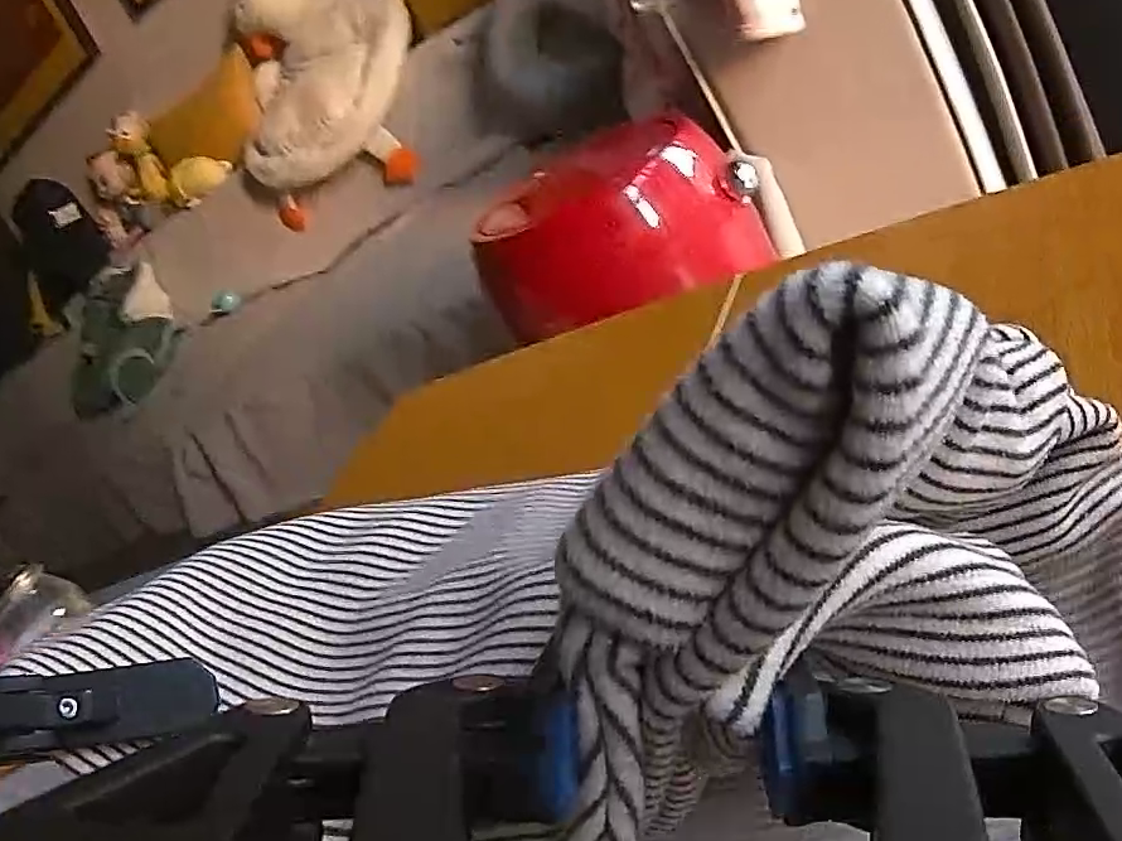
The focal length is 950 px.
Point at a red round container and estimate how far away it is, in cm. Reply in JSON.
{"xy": [638, 214], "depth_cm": 76.4}
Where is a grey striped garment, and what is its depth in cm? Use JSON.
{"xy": [883, 482], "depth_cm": 9.2}
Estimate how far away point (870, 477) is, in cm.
9.2
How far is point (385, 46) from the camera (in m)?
1.680
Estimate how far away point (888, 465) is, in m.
0.091
